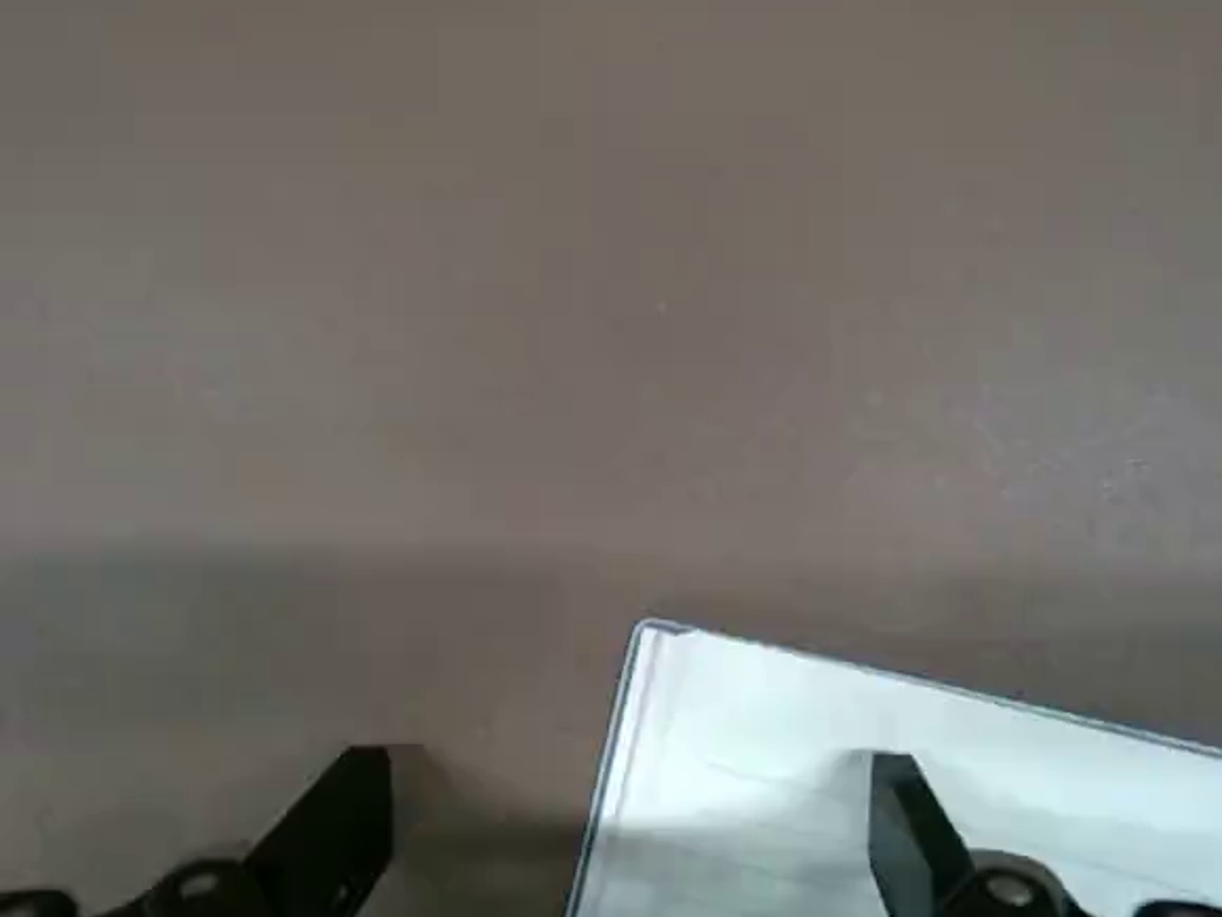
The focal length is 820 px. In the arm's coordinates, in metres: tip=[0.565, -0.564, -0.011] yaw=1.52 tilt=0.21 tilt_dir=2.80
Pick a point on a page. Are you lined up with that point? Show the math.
Page: pixel (759, 778)
Going straight down, the gripper lands at: (634, 761)
Offset right in the picture ≈ 0.022 m
Offset up in the picture ≈ 0.000 m
Picture right, in the arm's axes = (cos(yaw), sin(yaw)) = (cos(1.52), sin(1.52)) = (0.051, 0.999)
Picture up, in the arm's axes = (-sin(yaw), cos(yaw)) = (-0.999, 0.051)
Move = offset right × picture right + offset up × picture up = 0.022 × (0.051, 0.999) + 0.000 × (-0.999, 0.051) = (0.001, 0.022) m
Goal = tip + move = (0.565, -0.564) + (0.001, 0.022) = (0.566, -0.542) m
Length of the move = √(0.001² + 0.022²) = 0.022 m
Lined up (within 0.02 m)? 0.022 ≥ 0.02, so no
